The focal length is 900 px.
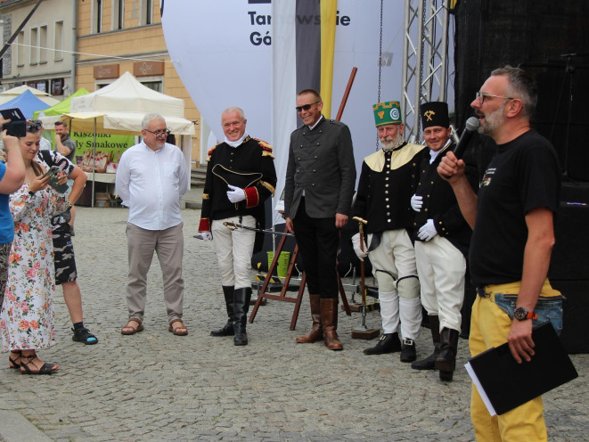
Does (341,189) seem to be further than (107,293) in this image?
No

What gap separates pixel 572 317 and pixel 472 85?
2.23 meters

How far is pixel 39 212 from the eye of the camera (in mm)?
6302

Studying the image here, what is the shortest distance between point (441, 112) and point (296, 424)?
8.35 ft

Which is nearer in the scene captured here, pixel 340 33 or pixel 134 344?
pixel 134 344

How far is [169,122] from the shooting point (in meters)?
20.6

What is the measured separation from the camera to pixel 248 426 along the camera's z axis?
17.0ft

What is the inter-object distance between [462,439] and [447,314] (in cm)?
153

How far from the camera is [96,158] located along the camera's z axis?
2322 centimetres

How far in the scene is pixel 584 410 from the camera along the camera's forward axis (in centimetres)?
570

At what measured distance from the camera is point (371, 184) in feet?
23.5

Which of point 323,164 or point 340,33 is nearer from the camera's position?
point 323,164

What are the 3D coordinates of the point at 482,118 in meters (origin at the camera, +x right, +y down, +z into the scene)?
(0.75, -0.41, 3.68)

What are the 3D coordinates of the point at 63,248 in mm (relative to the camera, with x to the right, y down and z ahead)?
(-1789, 211, 6904)

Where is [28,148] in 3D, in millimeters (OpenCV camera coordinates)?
(-1810, -495, 6053)

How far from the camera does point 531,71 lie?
885 cm

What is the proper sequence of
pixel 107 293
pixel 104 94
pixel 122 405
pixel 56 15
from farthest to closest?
pixel 56 15, pixel 104 94, pixel 107 293, pixel 122 405

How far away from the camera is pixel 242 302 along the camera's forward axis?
24.7 feet

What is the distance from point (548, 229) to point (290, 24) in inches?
275

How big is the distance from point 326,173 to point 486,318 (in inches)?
147

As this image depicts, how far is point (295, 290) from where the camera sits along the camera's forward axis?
397 inches

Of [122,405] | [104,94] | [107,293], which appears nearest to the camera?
[122,405]

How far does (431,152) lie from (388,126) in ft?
1.88
